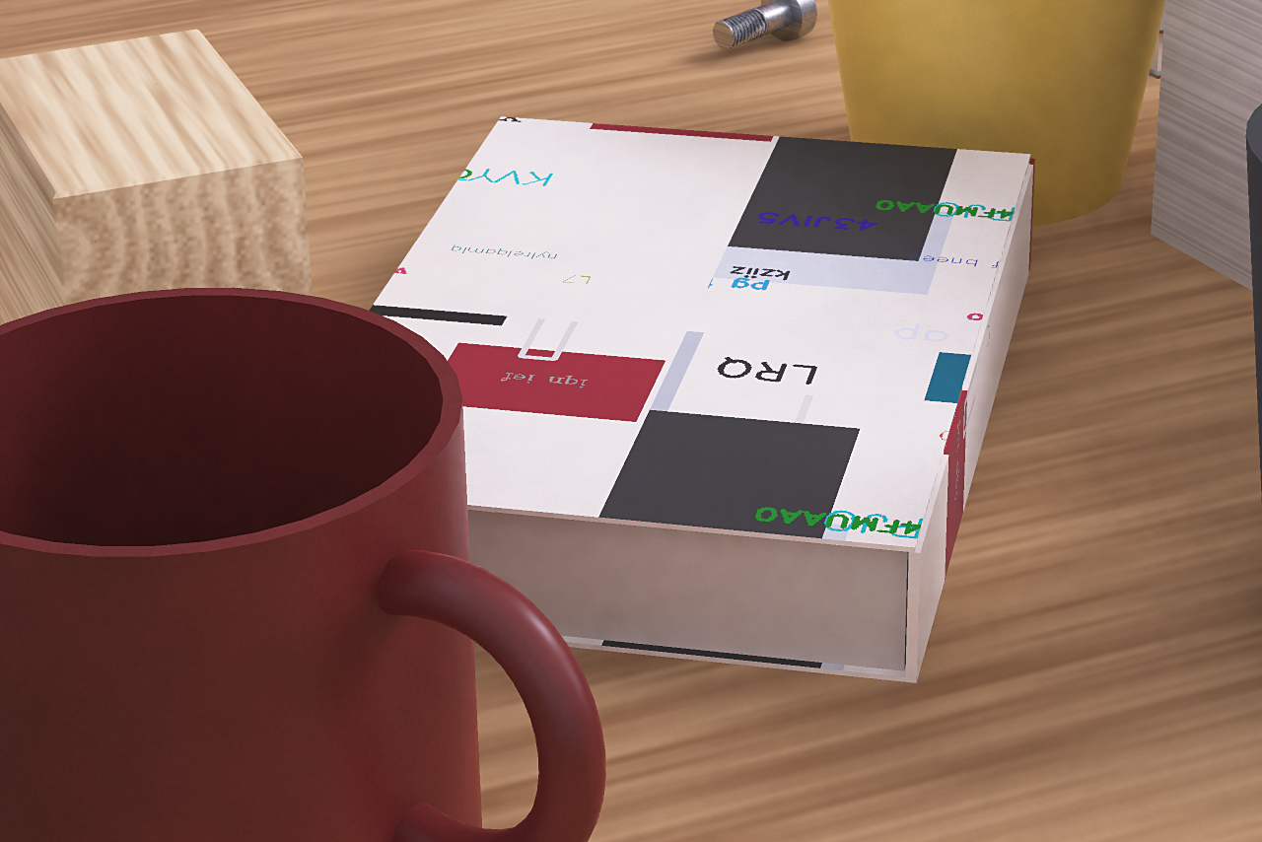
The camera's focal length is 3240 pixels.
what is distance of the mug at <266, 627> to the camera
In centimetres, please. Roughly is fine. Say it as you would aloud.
forty-seven centimetres

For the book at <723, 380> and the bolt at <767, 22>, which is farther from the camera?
the bolt

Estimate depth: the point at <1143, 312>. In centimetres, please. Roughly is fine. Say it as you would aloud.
seventy-one centimetres

